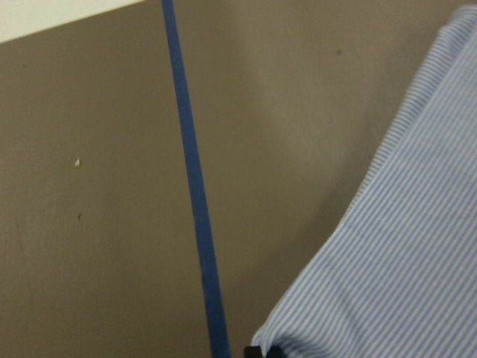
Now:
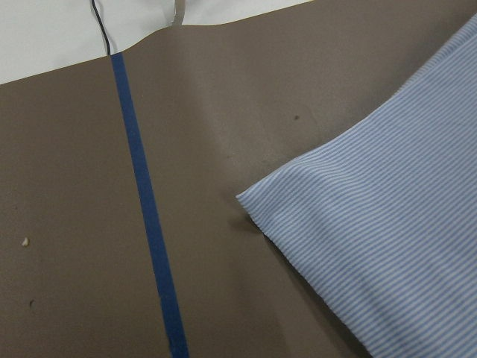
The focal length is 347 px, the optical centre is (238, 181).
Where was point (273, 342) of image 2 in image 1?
out of view
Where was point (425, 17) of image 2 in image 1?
out of view
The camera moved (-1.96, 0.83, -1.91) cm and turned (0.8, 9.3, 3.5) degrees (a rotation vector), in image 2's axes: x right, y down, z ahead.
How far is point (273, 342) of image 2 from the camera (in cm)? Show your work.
Same point in image 1: out of view, so can't triangulate
Depth by eye: about 19.2 cm
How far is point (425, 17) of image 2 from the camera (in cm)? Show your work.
Same point in image 1: out of view, so can't triangulate
Depth by eye: about 29.9 cm
